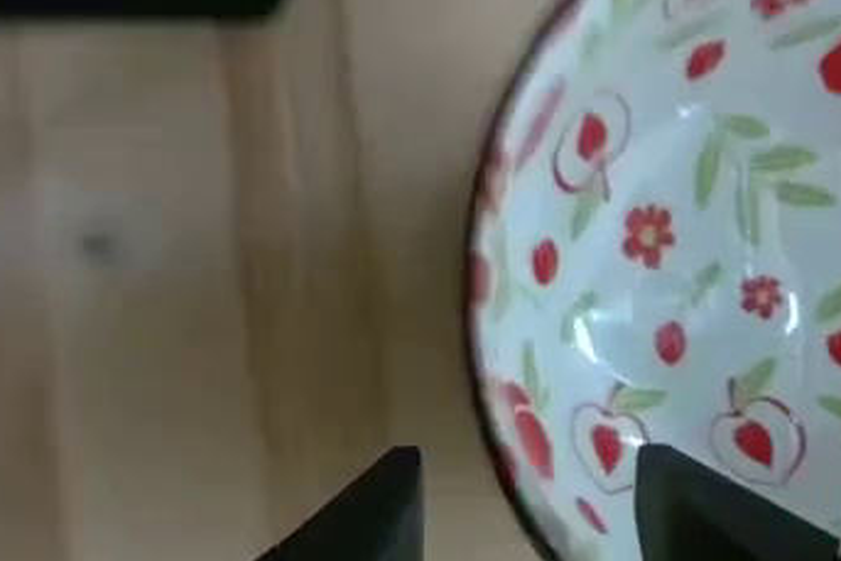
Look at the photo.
Q1. Ignoring left-right and up-down, how far ahead of the fingers along the gripper's axis is the floral bowl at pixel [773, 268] (centimetres)?
A1. 7

Q2. What move in the plane at right angles to the fingers makes the tool tip face the floral bowl head-on (centimetres)? Use signs: + is right and down.
A2. [+5, -1]

